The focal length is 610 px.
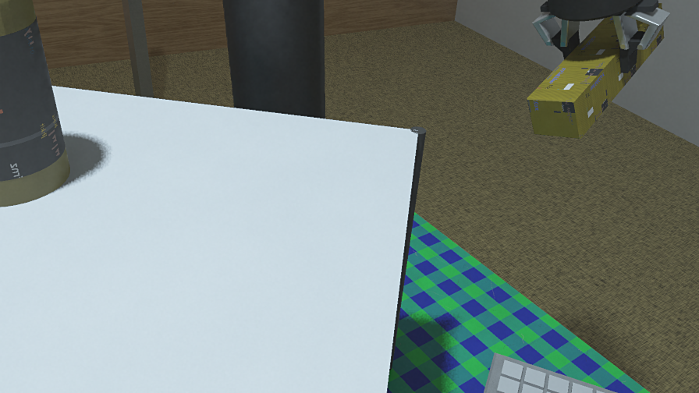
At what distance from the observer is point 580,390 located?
0.503 meters

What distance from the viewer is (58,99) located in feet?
1.351

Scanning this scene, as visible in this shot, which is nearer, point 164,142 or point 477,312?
point 164,142

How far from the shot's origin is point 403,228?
313mm

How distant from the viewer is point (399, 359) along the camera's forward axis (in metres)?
0.542

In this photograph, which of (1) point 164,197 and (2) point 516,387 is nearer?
(1) point 164,197

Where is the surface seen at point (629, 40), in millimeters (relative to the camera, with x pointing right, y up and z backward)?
(254, 141, -554)

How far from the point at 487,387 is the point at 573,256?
185.5 cm

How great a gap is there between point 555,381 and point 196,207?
0.349 meters

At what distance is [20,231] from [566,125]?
1.433 feet

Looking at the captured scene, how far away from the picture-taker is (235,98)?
51.1 centimetres

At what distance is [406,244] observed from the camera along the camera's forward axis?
17.82 inches

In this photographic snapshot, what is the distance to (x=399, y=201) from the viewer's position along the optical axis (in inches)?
13.13

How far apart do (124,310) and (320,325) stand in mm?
81

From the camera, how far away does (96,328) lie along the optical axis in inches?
9.63

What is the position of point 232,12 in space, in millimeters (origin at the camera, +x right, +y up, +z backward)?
(-89, 139, -463)

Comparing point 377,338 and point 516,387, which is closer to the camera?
point 377,338
